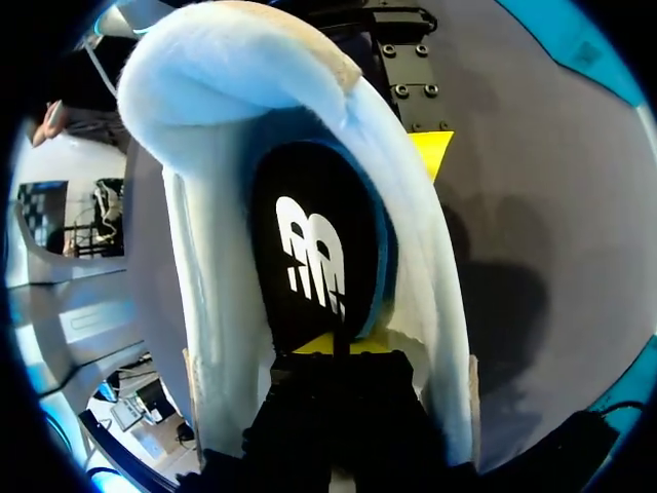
> camera distance: point column 420, row 106 less than point column 498, row 156? Reply YES or NO.
YES
> I'd like the distance from the camera to point column 498, row 116.
Approximately 9.5 centimeters.
> Estimate the camera's range to point column 489, row 225.
10.7 centimeters.
> Work out how far point column 457, row 90 is from point column 498, row 116.
They're about 3.3 centimeters apart.
> How far back from the lens is point column 520, row 335?
I'd say 10.4 centimeters.
> How far is point column 455, row 140 from where the picture was taken?
Looks like 10.7 centimeters.
